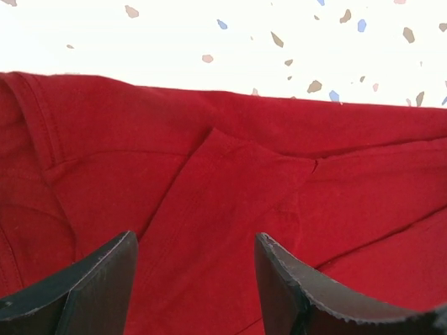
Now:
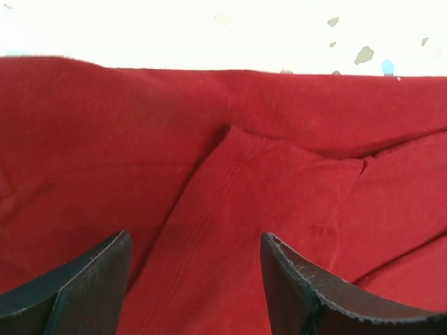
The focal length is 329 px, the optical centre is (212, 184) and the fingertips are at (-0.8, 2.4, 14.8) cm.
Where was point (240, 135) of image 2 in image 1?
[220, 135]
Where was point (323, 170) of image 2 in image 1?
[283, 164]
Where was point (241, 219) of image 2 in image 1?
[221, 197]
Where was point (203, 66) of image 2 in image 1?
[193, 87]
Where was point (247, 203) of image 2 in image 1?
[225, 185]
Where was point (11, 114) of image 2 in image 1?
[68, 109]
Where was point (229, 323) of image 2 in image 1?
[213, 286]
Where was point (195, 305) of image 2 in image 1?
[185, 263]
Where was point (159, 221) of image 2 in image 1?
[160, 194]
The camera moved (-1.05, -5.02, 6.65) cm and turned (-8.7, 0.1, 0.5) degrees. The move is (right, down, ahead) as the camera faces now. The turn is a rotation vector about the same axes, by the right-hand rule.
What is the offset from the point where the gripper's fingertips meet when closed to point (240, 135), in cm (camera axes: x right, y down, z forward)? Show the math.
Same point in image 1: (220, 135)
Lens distortion: small
With the camera's turn undone = (220, 135) rotated by (8.7, -0.1, -0.5) degrees = (219, 82)
Parallax in y = 82 - 135 = -53 px
Pixels from centre = 82 - 184 = -102 px
Depth = (focal length * move down - pixels from centre * move ahead) / parallax = (329 * (-5.02) - (-102) * 6.65) / (-53) = (-1651.58 - (-678.3)) / (-53) = -973.28 / (-53) = 18.4 cm
Right of the camera = (x - centre x) * depth / focal length = (240 - 212) * 18.4 / 329 = 1.6 cm
Down from the camera = (y - centre y) * depth / focal length = (135 - 184) * 18.4 / 329 = -2.7 cm
From the fingertips = (right, down, depth) - fingertips = (1.6, -2.7, 18.4) - (-0.8, 2.4, 14.8) = (2.4, -5.1, 3.6) cm
If I closed now, would that point be between the fingertips? no
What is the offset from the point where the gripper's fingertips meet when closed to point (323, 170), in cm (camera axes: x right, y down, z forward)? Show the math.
Same point in image 1: (283, 164)
Lens distortion: small
With the camera's turn undone = (283, 164) rotated by (8.7, -0.1, -0.5) degrees = (284, 112)
Parallax in y = 112 - 170 = -58 px
Pixels from centre = 112 - 184 = -72 px
Depth = (focal length * move down - pixels from centre * move ahead) / parallax = (329 * (-5.02) - (-72) * 6.65) / (-58) = (-1651.58 - (-478.8)) / (-58) = -1172.78 / (-58) = 20.2 cm
Right of the camera = (x - centre x) * depth / focal length = (323 - 212) * 20.2 / 329 = 6.8 cm
Down from the camera = (y - centre y) * depth / focal length = (170 - 184) * 20.2 / 329 = -0.9 cm
From the fingertips = (right, down, depth) - fingertips = (6.8, -0.9, 20.2) - (-0.8, 2.4, 14.8) = (7.6, -3.3, 5.4) cm
If I closed now, would that point be between the fingertips? no
